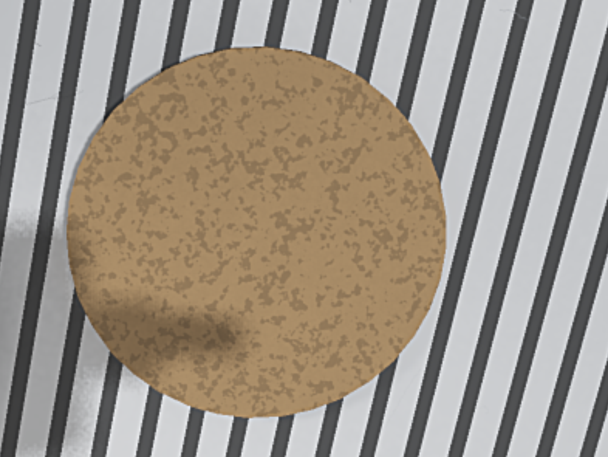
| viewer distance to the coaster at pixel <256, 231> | 0.263 metres |
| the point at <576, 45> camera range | 0.261 metres |
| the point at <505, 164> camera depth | 0.267 metres |
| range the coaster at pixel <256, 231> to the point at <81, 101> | 0.051 metres |
